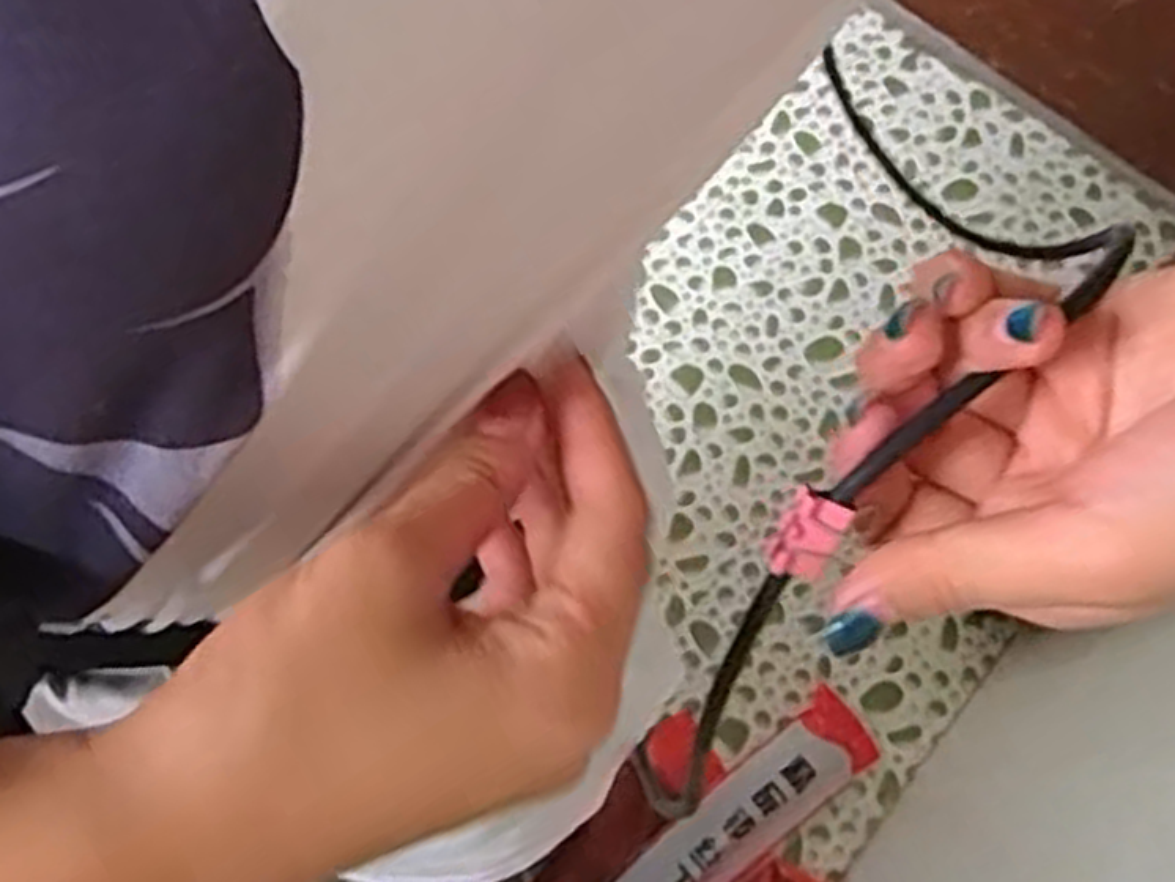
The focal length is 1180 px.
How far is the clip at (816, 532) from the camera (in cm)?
25.0
